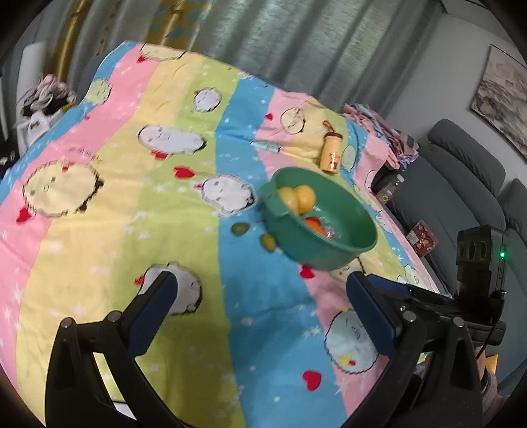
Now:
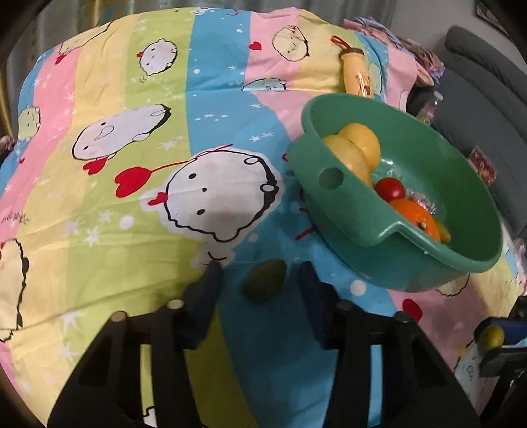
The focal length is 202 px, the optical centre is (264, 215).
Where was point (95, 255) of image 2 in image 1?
[161, 196]
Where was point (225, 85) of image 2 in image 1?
[241, 136]
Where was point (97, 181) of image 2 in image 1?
[161, 164]
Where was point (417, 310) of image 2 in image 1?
[312, 274]
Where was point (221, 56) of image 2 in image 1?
[245, 116]
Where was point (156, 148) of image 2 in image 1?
[197, 162]
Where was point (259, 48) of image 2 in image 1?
[271, 118]
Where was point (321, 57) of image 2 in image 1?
[311, 135]
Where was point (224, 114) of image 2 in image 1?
[236, 157]
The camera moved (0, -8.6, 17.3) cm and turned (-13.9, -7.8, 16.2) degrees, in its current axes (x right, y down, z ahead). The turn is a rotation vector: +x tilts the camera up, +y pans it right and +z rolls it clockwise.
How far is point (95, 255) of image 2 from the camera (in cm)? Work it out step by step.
In image 1: (161, 196)
Lens distortion: too large to triangulate
Estimated depth ≈ 11.0 cm
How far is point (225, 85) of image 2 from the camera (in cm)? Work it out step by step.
In image 1: (241, 136)
Lens distortion: too large to triangulate
Estimated depth ≈ 34.1 cm
